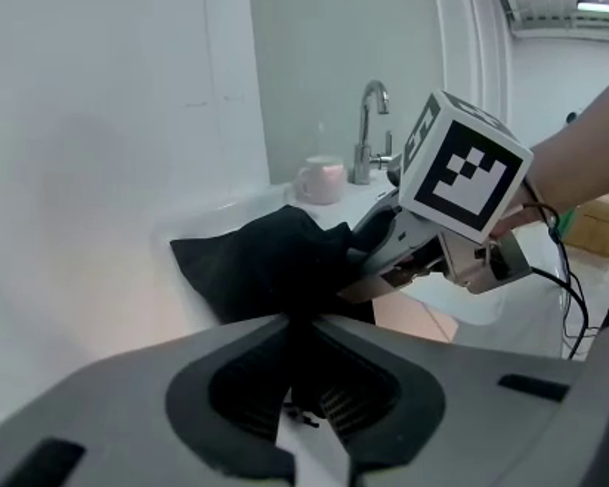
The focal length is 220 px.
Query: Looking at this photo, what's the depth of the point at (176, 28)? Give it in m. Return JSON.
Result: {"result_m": 0.236}
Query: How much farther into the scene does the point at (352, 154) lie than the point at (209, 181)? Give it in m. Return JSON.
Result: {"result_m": 0.364}
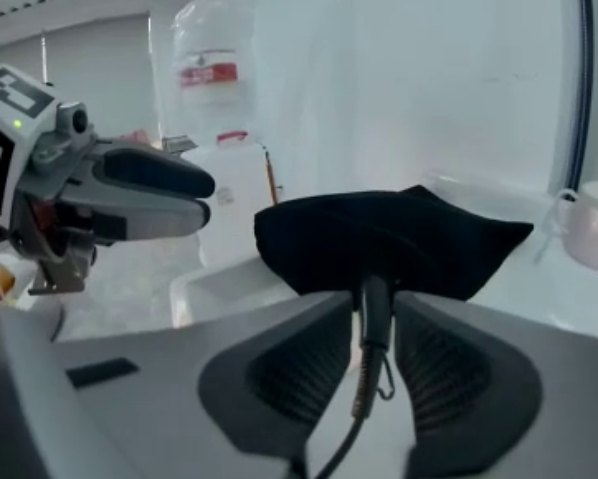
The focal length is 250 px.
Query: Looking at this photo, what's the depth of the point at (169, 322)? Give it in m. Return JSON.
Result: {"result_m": 1.436}
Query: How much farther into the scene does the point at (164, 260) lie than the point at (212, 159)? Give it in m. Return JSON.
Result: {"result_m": 1.191}
